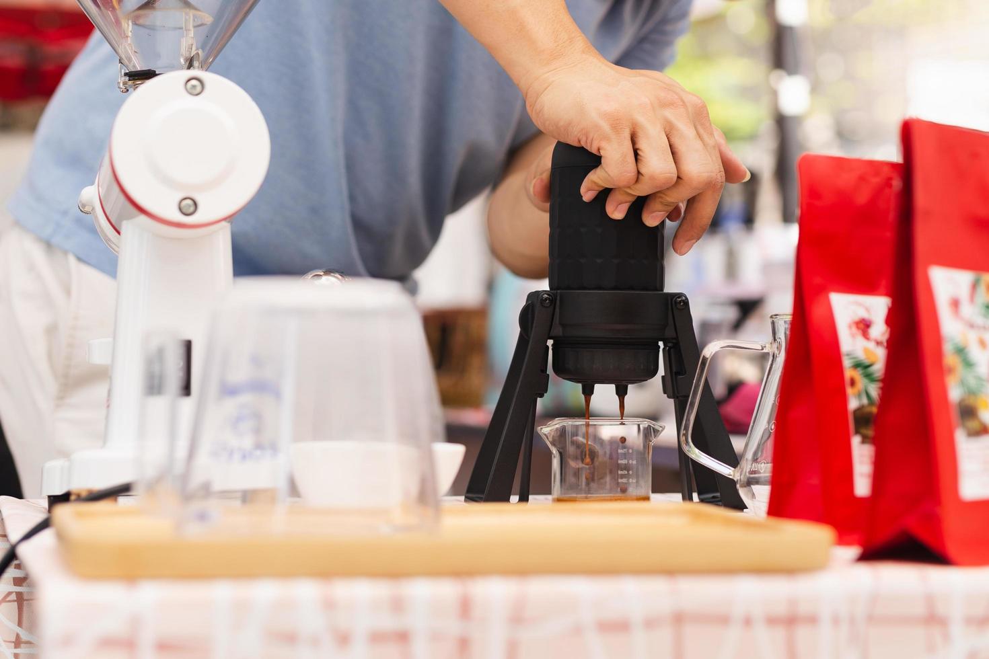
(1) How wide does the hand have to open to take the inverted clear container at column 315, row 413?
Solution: 120 mm
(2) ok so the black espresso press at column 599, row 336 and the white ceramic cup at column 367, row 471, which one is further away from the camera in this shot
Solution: The black espresso press, it's more distant.
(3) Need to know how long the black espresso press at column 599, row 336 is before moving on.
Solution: It's 231 mm long.
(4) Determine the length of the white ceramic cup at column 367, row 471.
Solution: I make the white ceramic cup at column 367, row 471 about 82 mm.
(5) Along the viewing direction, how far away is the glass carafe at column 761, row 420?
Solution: Around 979 mm.
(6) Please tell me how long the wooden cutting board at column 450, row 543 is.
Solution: It's 352 mm long.
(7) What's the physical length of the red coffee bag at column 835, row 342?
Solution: That's around 210 mm.
